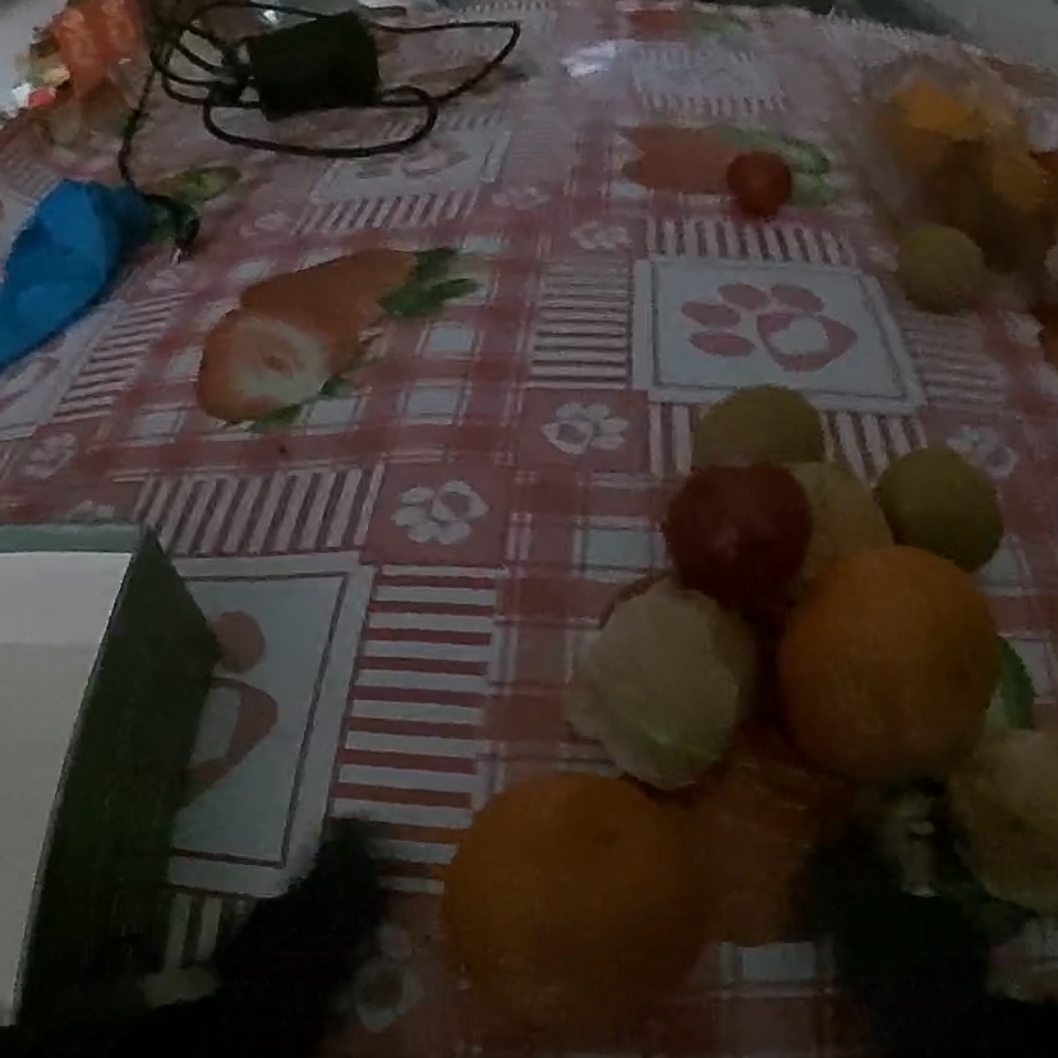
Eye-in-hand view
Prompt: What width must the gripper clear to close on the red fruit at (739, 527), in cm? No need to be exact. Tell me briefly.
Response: Around 2 cm across.

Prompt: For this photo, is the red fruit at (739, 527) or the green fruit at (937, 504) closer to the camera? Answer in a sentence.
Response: That would be the red fruit.

